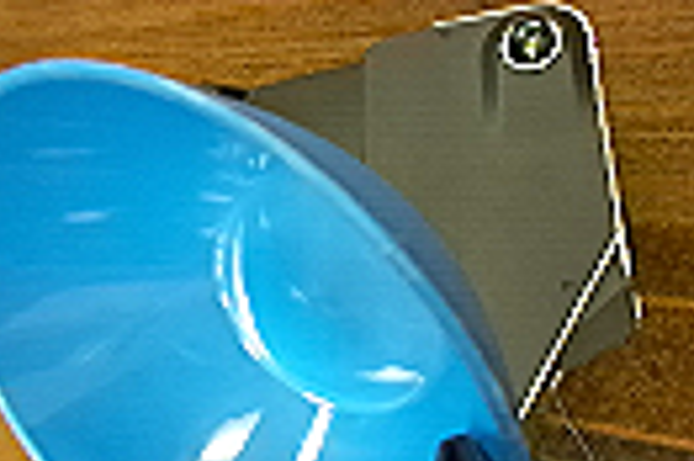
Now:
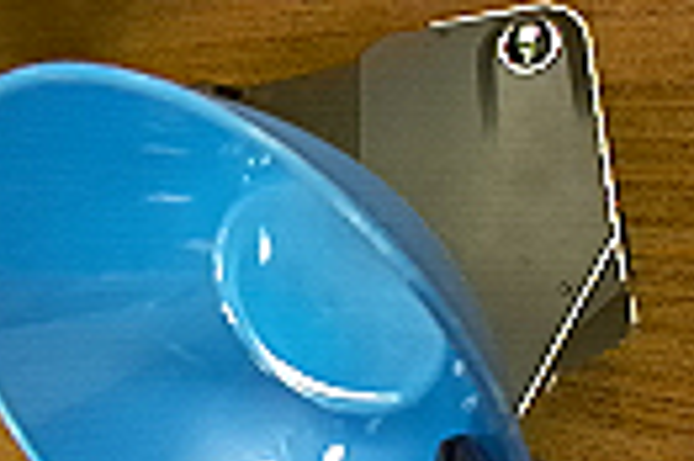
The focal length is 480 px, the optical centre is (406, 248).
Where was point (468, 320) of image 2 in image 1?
on the gripper
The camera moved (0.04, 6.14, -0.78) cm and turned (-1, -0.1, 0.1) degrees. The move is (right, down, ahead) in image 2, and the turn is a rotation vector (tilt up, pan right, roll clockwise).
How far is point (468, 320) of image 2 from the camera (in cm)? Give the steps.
Same point in image 1: it moves with the camera, so can't triangulate
Estimated depth ~ 9.5 cm
